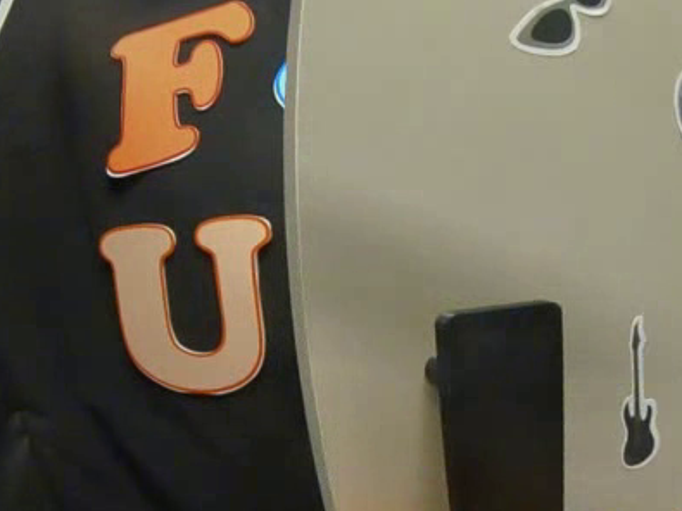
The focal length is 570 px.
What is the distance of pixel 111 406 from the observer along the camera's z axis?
32.06 inches

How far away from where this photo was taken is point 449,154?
149 millimetres

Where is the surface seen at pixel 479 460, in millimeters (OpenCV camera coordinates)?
(30, 55, 121)

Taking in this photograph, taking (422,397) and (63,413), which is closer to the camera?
(422,397)

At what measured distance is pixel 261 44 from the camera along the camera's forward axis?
0.766 meters

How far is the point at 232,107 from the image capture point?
30.37 inches

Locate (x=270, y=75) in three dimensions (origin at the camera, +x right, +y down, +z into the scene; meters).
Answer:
(-0.114, -0.286, 0.761)

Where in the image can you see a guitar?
(637,406)

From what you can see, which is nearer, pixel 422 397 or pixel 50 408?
pixel 422 397

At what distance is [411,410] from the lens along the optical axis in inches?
5.66

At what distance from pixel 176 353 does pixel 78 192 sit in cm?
32.9

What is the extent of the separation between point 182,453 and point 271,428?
0.543 feet

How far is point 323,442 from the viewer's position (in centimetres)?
13.8

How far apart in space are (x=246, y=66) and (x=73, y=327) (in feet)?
1.670

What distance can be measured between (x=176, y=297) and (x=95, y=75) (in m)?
0.445

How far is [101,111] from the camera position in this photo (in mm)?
826

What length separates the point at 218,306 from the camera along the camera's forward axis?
0.770m

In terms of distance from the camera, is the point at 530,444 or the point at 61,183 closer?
the point at 530,444
